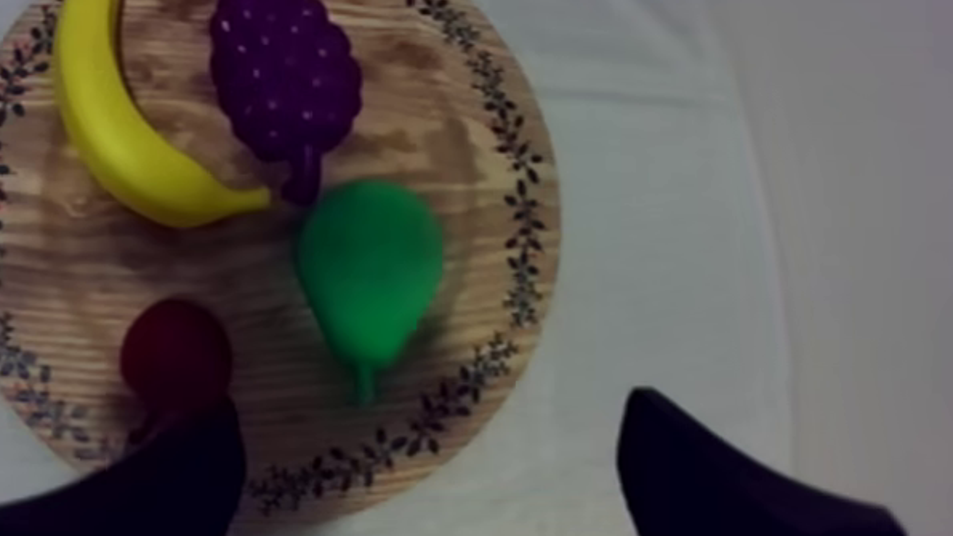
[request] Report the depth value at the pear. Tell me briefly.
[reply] The depth is 24.2 cm.
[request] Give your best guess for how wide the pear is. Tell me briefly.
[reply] Close to 6.0 cm.
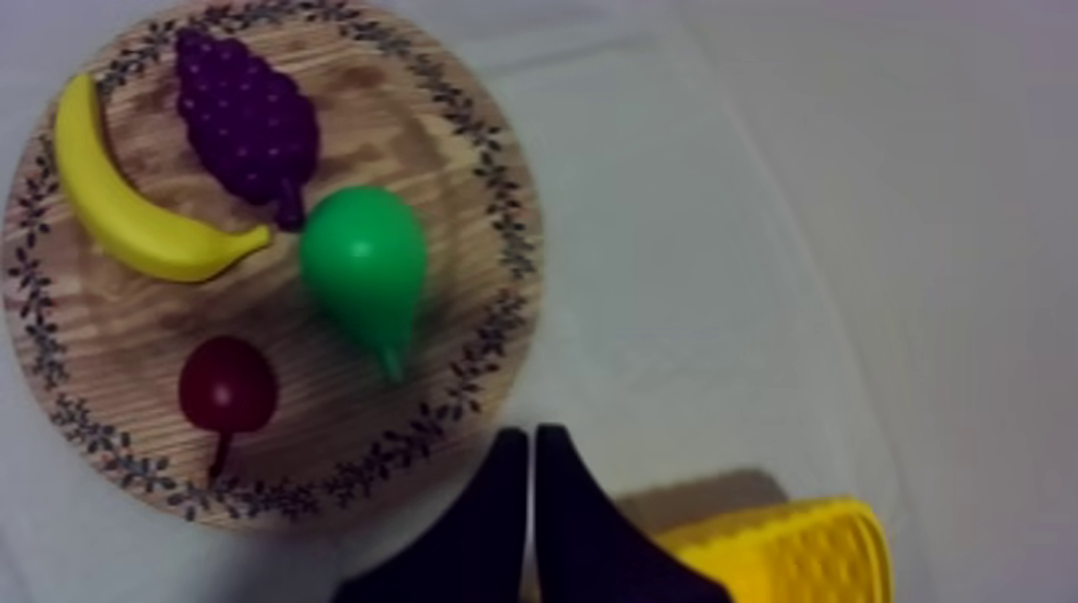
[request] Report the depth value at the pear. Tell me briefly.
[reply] The depth is 26.5 cm.
